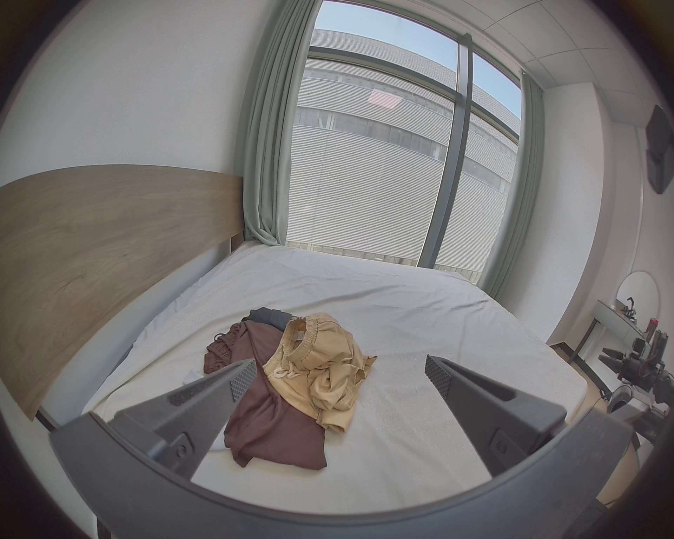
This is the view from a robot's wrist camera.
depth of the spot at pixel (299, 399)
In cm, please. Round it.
34 cm from the camera.

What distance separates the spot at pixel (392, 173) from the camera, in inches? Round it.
Around 53 in.

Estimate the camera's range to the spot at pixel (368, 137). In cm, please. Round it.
Roughly 122 cm.

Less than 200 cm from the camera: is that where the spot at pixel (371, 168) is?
yes

